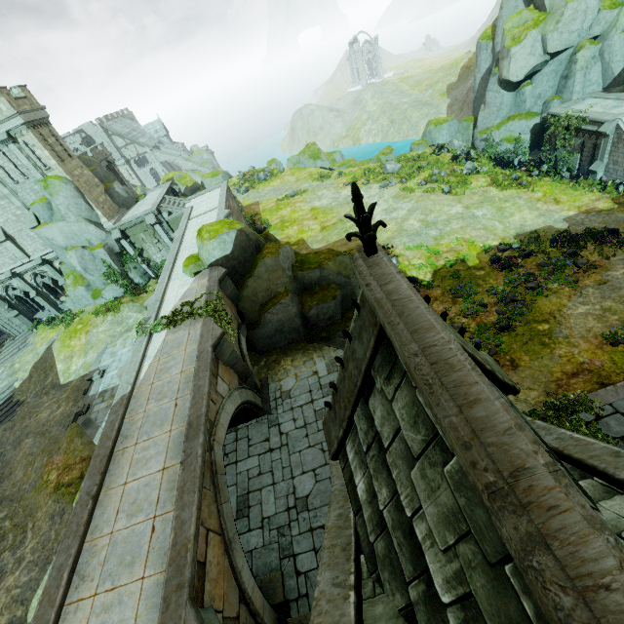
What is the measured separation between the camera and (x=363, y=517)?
4410 mm

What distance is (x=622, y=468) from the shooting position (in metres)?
4.09

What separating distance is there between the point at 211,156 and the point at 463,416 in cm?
7968

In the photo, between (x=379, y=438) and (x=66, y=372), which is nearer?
(x=379, y=438)

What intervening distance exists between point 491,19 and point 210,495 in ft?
375

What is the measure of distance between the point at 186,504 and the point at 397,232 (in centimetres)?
2089

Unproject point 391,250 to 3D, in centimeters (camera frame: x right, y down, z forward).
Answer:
(555, -432, 2178)

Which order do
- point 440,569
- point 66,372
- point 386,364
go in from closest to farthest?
point 440,569
point 386,364
point 66,372

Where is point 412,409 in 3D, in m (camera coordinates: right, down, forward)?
(1.02, 0.99, 3.16)

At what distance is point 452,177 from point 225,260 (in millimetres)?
20688

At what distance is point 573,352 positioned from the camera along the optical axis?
13.7 m

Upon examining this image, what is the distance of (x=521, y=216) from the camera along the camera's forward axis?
21.6 m

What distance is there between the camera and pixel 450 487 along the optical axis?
8.51ft

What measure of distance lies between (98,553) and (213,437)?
3.82 m

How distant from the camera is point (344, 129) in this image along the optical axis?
224 feet

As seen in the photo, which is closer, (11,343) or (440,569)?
(440,569)

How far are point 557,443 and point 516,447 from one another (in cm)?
477

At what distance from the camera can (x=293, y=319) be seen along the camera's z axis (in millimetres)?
17625

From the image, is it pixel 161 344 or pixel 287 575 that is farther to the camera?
pixel 161 344

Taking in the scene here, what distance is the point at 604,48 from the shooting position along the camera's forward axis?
2152 centimetres

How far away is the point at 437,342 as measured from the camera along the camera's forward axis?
8.57 ft

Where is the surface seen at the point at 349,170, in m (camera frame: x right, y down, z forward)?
(4.35, -16.44, 36.16)

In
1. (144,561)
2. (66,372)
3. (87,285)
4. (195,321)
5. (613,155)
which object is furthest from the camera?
(87,285)
